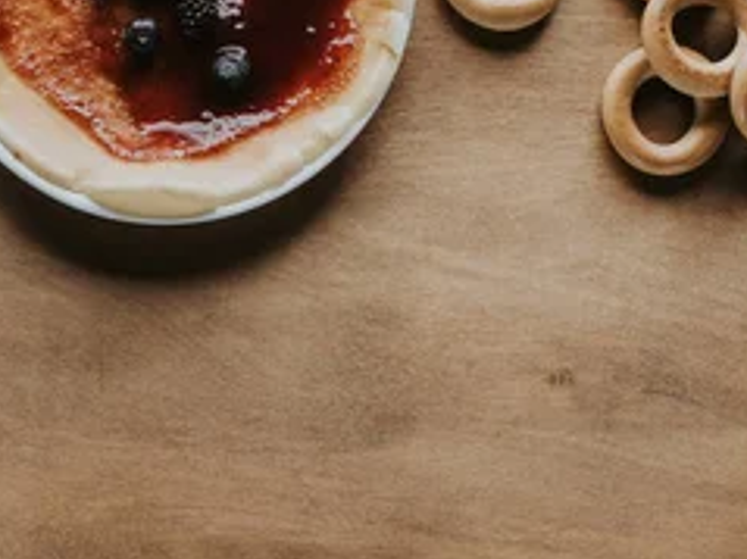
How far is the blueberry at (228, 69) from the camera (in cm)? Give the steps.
Edges: (232, 43), (232, 95)
Physical size ~ 1.9 cm
Size in pixels = 95 - 43 = 52 px
Focal length ~ 3000 px
Distance from the camera = focal length * physical size / size in pixels = 3000 * 1.9 / 52 = 109.6 cm
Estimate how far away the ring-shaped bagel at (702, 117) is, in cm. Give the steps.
Edges: (607, 76), (717, 153)
Physical size ~ 4.9 cm
Size in pixels = sqrt((717 - 607)**2 + (153 - 76)**2) = 134 px
Distance from the camera = focal length * physical size / size in pixels = 3000 * 4.9 / 134 = 109.7 cm
